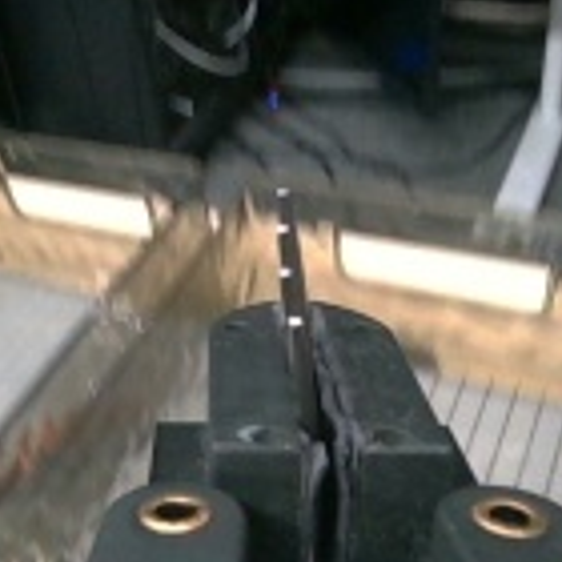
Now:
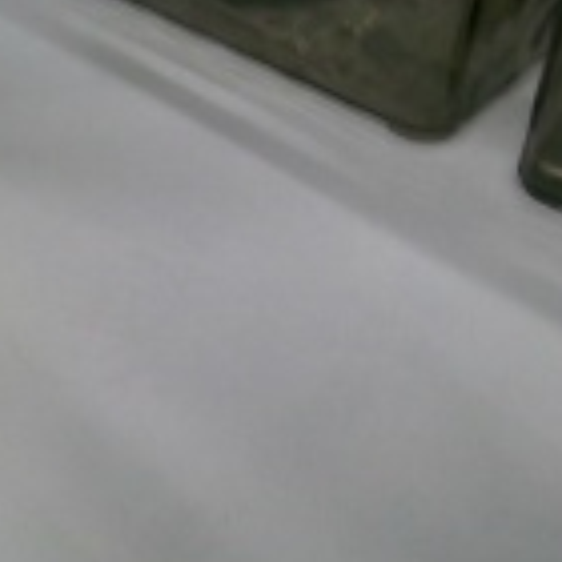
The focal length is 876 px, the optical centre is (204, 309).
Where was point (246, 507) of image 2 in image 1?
out of view
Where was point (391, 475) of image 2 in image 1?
out of view
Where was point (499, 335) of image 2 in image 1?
out of view
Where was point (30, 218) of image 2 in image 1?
out of view
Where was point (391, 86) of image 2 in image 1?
out of view
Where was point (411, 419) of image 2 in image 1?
out of view
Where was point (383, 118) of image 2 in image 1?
out of view
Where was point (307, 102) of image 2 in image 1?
out of view
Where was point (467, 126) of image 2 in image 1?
out of view
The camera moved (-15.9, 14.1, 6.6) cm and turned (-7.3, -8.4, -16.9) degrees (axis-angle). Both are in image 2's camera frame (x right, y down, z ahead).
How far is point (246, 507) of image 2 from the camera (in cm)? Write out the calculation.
Match in image 1: out of view, so can't triangulate
Estimated depth ≈ 15.8 cm
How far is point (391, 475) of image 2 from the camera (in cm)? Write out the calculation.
Match in image 1: out of view, so can't triangulate
Estimated depth ≈ 16.0 cm
